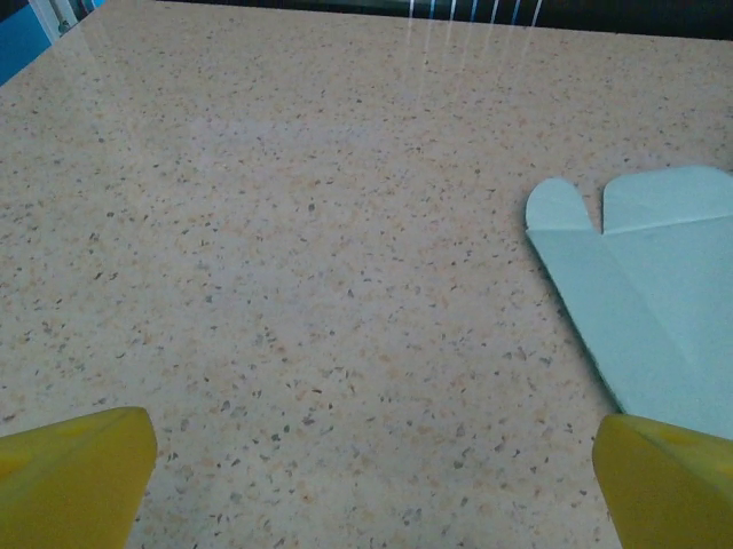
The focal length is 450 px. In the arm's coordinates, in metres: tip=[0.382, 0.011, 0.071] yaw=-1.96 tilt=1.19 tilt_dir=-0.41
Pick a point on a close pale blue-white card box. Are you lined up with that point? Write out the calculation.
Close pale blue-white card box: pixel (645, 286)
Spot straight below the gripper: (362, 509)
Offset right in the image: about 0.126 m
Offset up in the image: about 0.094 m
Image right, in the arm's axes = (cos(yaw), sin(yaw)) = (cos(-1.96), sin(-1.96)) = (-0.379, -0.925)
Image up, in the arm's axes = (-sin(yaw), cos(yaw)) = (0.925, -0.379)
Move = offset right * image right + offset up * image up = 0.126 * (-0.379, -0.925) + 0.094 * (0.925, -0.379) = (0.039, -0.152) m
Target = tip + move = (0.382, 0.011) + (0.039, -0.152) = (0.421, -0.141) m
Distance to move = sqrt(0.039^2 + (-0.152)^2) = 0.157 m
Lined up (within 0.02 m)? 0.157 >= 0.02, so no
